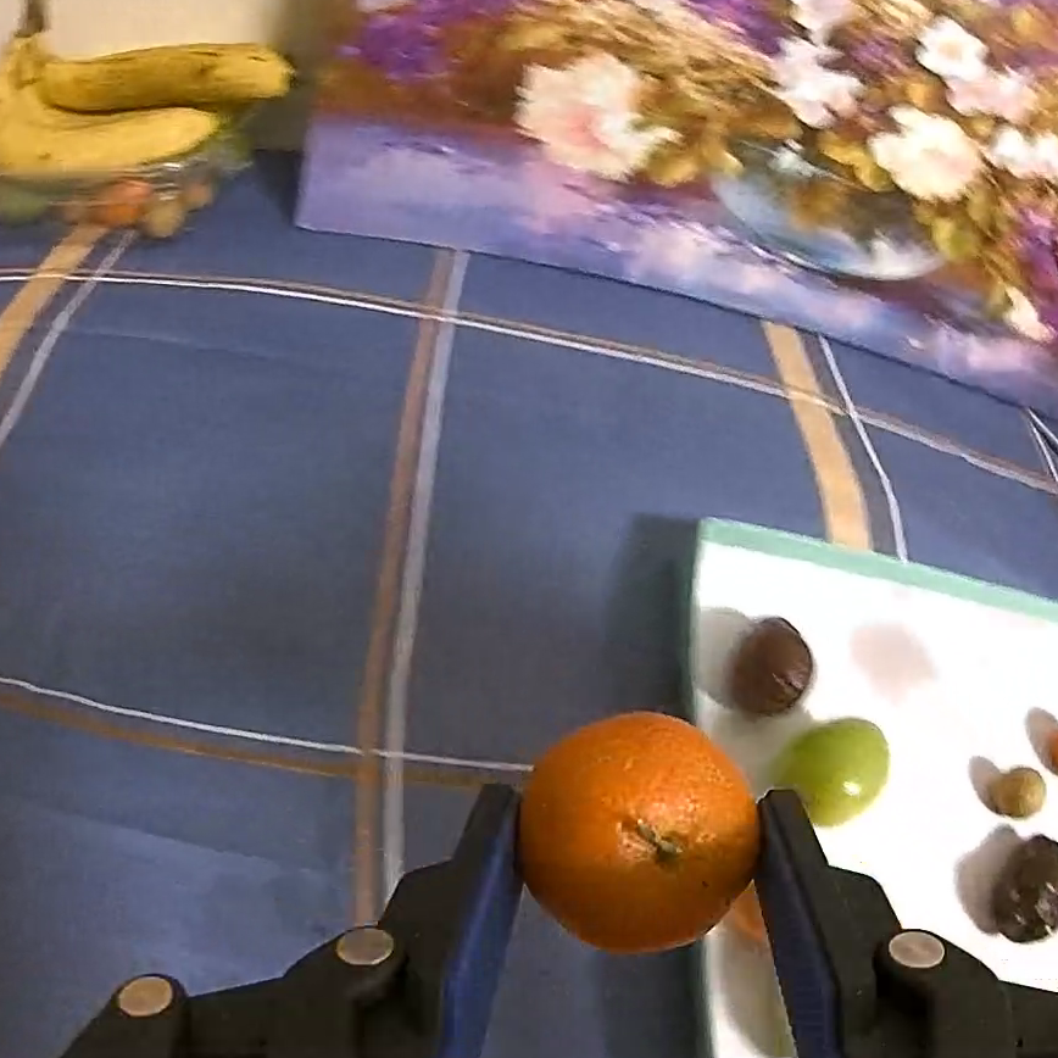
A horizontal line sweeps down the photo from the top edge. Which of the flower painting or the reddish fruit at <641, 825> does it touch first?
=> The flower painting
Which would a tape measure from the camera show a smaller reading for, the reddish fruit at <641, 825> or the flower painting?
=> The reddish fruit
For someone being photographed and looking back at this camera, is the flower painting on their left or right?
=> Left
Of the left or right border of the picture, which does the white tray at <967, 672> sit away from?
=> Left
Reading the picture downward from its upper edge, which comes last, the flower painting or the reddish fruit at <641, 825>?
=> The reddish fruit
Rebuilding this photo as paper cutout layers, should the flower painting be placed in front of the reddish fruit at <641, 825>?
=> No
